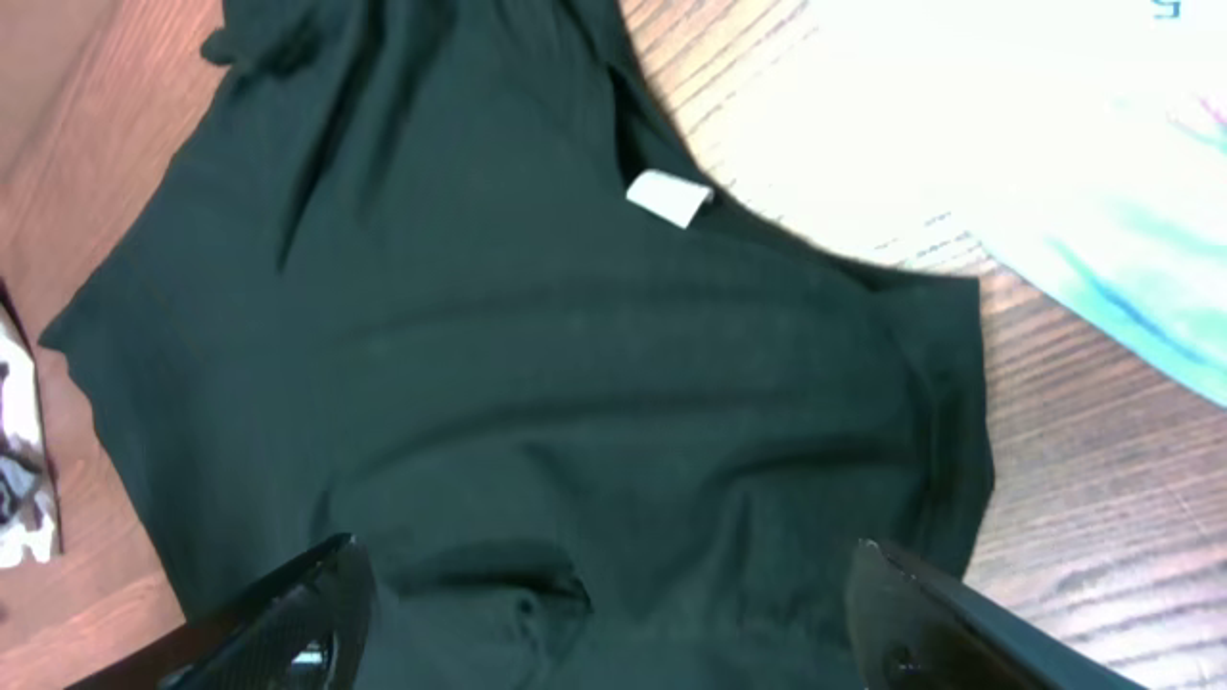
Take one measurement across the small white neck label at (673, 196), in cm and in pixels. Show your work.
Real size: about 3.0 cm
Edge pixels: (636, 177), (696, 208)
Apparent size = sqrt((696 - 636)^2 + (208 - 177)^2) = 68 px
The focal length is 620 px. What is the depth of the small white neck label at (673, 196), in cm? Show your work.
Distance = focal length * real size / apparent size = 620 * 3.0 / 68 = 27.4 cm
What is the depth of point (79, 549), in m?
0.571
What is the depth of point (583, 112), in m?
0.273
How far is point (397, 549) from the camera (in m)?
0.341
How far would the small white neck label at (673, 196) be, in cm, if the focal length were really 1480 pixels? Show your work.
Distance = focal length * real size / apparent size = 1480 * 3.0 / 68 = 65.3 cm
